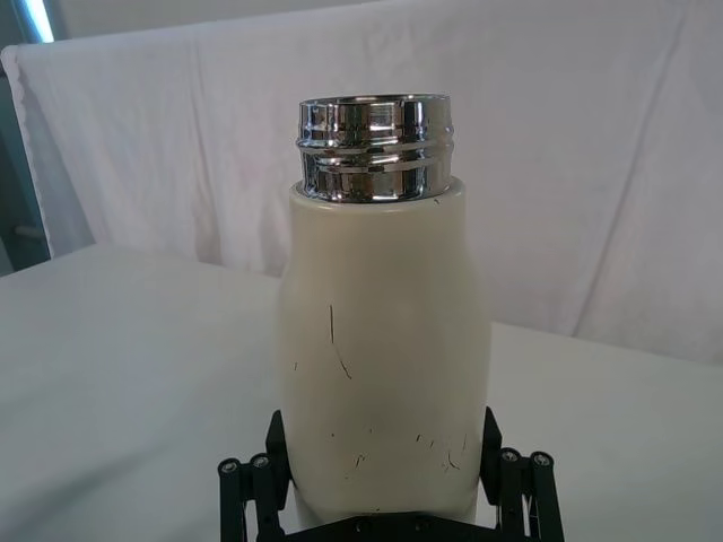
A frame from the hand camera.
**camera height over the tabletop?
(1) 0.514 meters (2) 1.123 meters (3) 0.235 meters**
3

